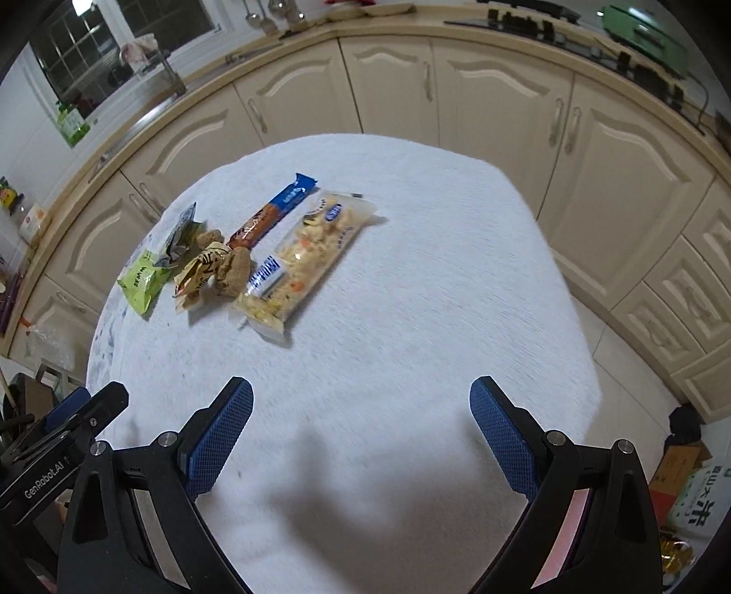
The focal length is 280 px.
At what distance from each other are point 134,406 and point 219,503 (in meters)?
0.140

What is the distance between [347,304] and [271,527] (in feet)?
0.564

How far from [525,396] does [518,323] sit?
0.049m

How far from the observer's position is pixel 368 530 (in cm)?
12.9

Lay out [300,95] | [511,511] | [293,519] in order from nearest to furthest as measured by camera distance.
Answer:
[511,511]
[293,519]
[300,95]

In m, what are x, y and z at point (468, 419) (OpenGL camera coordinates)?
(0.065, -0.072, -0.149)

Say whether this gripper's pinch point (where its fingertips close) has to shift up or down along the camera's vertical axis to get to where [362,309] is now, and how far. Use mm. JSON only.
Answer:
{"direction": "up", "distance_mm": 30}

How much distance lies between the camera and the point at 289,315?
211 mm

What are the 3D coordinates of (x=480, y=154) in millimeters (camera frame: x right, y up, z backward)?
(375, 450, -734)

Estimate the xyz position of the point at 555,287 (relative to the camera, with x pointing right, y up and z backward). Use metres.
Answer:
(0.138, 0.009, -0.164)

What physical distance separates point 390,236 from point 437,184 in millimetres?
75

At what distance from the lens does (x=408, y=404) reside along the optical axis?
16.3 centimetres

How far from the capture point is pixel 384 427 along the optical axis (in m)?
0.159

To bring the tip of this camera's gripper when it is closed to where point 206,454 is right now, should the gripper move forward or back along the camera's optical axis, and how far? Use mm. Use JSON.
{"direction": "back", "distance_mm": 61}

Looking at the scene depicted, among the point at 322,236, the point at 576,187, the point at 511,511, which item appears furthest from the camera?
the point at 576,187

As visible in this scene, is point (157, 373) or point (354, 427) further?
point (157, 373)

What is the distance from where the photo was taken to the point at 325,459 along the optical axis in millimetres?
156

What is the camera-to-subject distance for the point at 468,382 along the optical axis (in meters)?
0.160

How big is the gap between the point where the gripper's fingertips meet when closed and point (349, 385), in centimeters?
5.2

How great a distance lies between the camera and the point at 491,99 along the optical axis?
54.5 centimetres

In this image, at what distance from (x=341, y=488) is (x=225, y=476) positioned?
88mm

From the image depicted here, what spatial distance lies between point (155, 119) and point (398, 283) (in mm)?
872

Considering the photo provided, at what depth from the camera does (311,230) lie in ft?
0.672

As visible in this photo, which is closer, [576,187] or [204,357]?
[204,357]

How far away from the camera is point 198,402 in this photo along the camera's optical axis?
19.2cm

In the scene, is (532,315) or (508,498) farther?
(532,315)

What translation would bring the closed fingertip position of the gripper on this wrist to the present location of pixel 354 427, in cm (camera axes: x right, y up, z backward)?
(-0.4, -4.3, -3.4)
